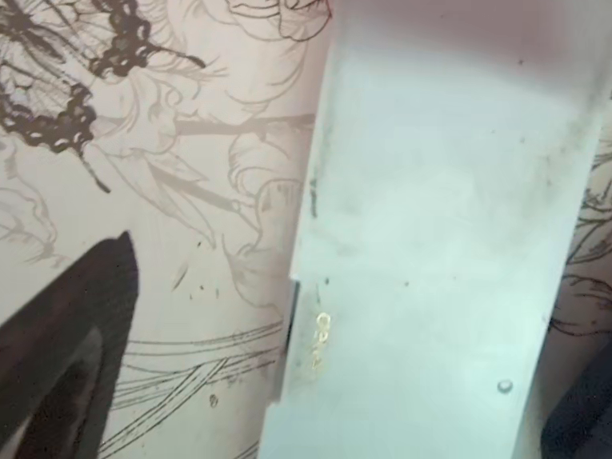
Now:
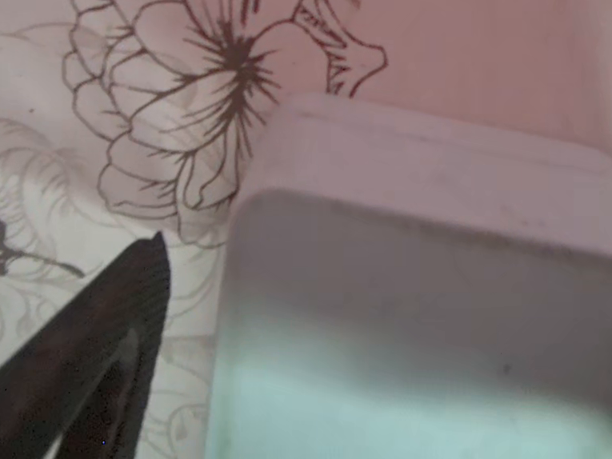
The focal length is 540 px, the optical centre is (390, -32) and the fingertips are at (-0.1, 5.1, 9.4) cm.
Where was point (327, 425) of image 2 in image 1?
[401, 100]
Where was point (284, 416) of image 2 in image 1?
[370, 99]
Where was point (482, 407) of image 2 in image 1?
[505, 89]
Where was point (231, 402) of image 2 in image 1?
[335, 92]
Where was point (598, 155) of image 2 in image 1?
out of view
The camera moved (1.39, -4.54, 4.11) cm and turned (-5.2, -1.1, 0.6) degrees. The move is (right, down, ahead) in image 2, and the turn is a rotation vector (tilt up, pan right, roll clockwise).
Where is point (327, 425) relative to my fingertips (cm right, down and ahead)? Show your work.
Match in image 1: (401, 100)
Lens distortion: small
With the camera's turn undone = (401, 100) rotated by (5.2, 1.1, -0.6) degrees = (412, 49)
Shift in y = 49 - 425 = -376 px
Pixels from centre = 49 - (-32) = 81 px
Depth = (focal length * move down - pixels from centre * move ahead) / shift = (540 * (-4.54) - 81 * 4.11) / (-376) = (-2451.6 - 332.91) / (-376) = -2784.51 / (-376) = 7.4 cm
Right of the camera ≈ -0.8 cm
Down from the camera ≈ 5.9 cm
Offset = (right, down, depth) - fingertips = (-0.8, 5.9, 7.4) - (-0.1, 5.1, 9.4) = (-0.7, 0.8, -2.0) cm
Would the fingertips close on that exact spot? yes
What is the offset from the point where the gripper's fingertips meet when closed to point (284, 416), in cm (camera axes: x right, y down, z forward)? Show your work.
Match in image 1: (370, 99)
Lens distortion: small
With the camera's turn undone = (370, 99) rotated by (5.2, 1.1, -0.6) degrees = (382, 48)
Shift in y = 48 - 416 = -368 px
Pixels from centre = 48 - (-32) = 80 px
Depth = (focal length * move down - pixels from centre * move ahead) / shift = (540 * (-4.54) - 80 * 4.11) / (-368) = (-2451.6 - 328.8) / (-368) = -2780.4 / (-368) = 7.6 cm
Right of the camera ≈ -1.5 cm
Down from the camera ≈ 5.9 cm
Offset = (right, down, depth) - fingertips = (-1.5, 5.9, 7.6) - (-0.1, 5.1, 9.4) = (-1.4, 0.8, -1.8) cm
Would the fingertips close on that exact spot? yes
